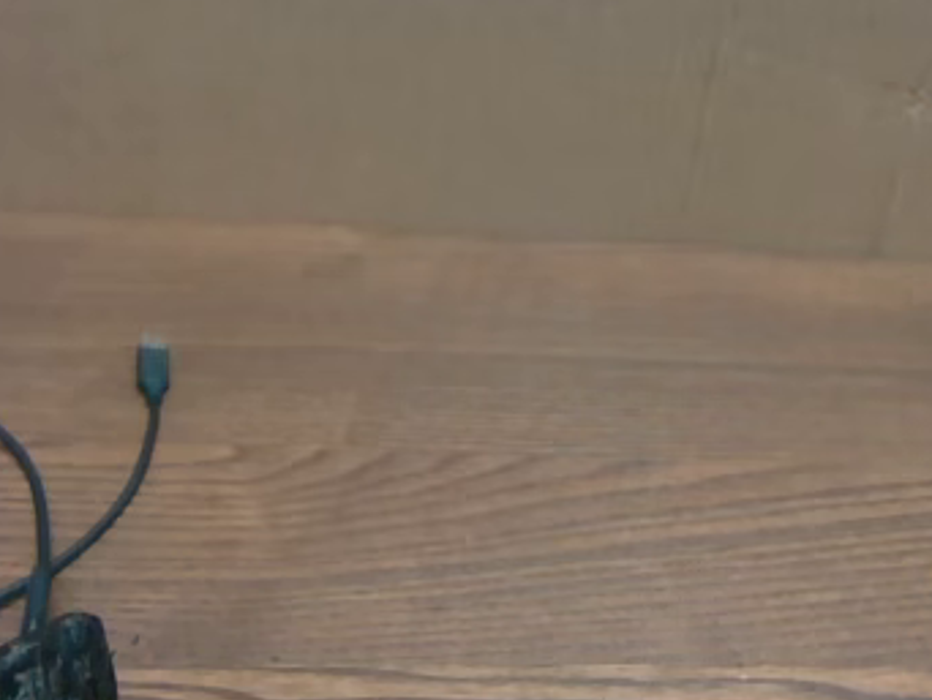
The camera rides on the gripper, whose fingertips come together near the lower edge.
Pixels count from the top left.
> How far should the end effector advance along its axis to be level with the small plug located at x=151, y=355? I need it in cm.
30.5 centimeters.
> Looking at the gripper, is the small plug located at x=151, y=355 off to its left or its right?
Left.
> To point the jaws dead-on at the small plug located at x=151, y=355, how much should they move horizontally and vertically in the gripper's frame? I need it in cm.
Left by 19.2 centimeters, down by 11.2 centimeters.
